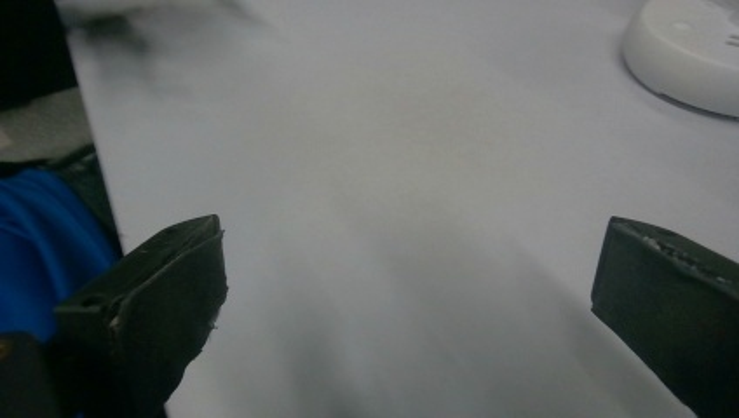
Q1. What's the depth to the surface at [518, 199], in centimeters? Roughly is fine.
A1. I'd estimate 18 centimeters.

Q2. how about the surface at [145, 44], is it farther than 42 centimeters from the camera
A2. No

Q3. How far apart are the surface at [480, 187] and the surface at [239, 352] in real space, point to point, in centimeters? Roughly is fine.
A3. About 13 centimeters, straight-line.

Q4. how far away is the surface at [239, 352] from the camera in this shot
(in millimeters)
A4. I'd say 143 millimeters.

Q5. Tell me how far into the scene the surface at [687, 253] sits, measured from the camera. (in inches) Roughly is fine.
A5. Maybe 3 inches.

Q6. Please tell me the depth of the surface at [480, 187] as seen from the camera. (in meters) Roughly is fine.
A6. 0.19 meters, roughly.

